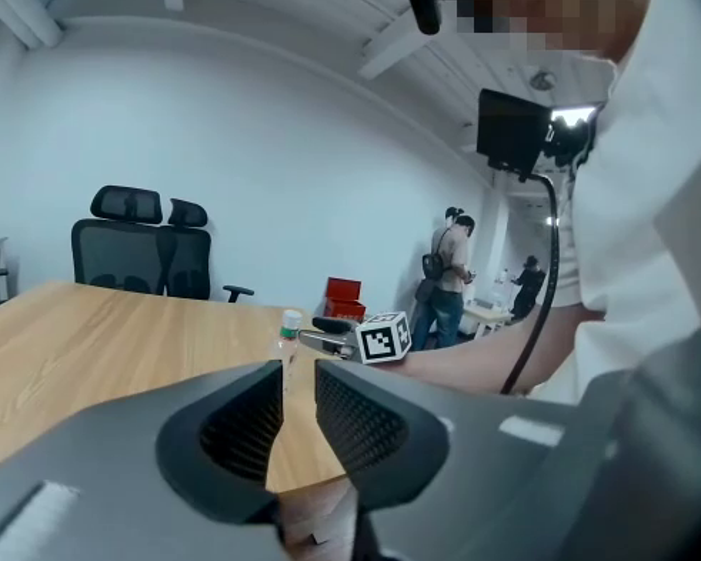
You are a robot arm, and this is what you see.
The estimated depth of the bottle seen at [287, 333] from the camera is 0.38 m.
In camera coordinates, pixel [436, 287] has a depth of 1.99 m.
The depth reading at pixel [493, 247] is 2.68 m.
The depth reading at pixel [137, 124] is 0.69 m.
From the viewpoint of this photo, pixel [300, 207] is 1.42 m away.
